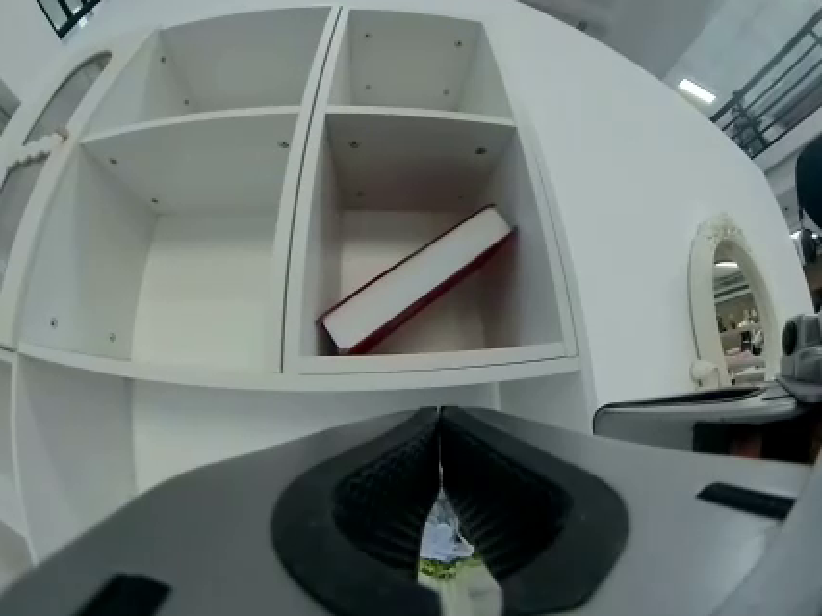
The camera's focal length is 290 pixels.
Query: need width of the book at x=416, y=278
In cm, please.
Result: 6.0 cm
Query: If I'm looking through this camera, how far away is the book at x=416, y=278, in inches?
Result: 13.1 in
